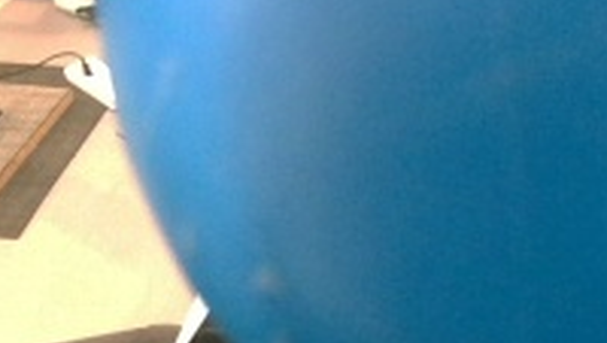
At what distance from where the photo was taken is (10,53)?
7.007ft

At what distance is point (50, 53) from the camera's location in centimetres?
212.1

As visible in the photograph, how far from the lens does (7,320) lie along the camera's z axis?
131.1cm

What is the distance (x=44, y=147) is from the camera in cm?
173.3

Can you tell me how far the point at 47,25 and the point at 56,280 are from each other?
45.41 inches

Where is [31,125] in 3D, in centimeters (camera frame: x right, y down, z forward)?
(-66.5, -10.8, 180.3)

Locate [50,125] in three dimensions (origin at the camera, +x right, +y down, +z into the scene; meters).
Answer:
(-0.621, -0.108, 1.800)

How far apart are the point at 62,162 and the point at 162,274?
1.565 feet

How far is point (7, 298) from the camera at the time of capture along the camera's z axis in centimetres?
135.1

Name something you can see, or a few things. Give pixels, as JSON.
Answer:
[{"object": "blue wall", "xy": [581, 168]}]

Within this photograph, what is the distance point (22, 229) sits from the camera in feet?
4.93

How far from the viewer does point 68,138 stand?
175.6 cm

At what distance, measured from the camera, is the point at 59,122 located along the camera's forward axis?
1.82 metres
